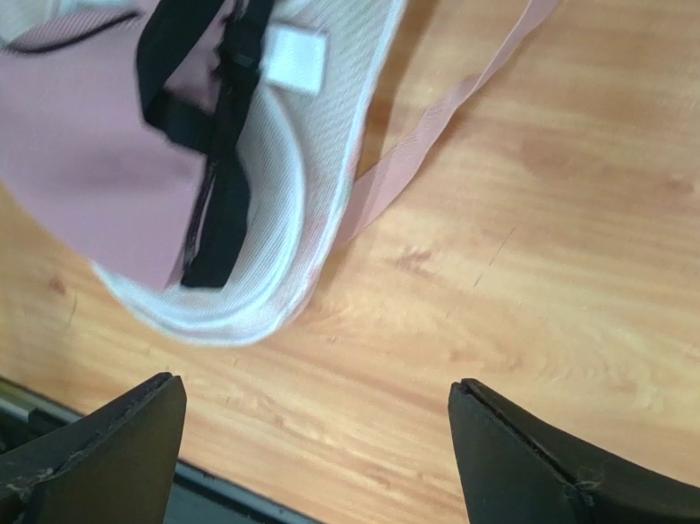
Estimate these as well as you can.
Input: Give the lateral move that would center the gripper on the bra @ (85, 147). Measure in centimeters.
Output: left 11.1 cm
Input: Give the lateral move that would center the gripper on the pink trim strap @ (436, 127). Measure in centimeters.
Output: right 5.1 cm
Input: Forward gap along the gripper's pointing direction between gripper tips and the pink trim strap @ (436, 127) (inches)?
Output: 5.3 in
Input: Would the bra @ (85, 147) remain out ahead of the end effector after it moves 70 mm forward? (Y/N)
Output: Y
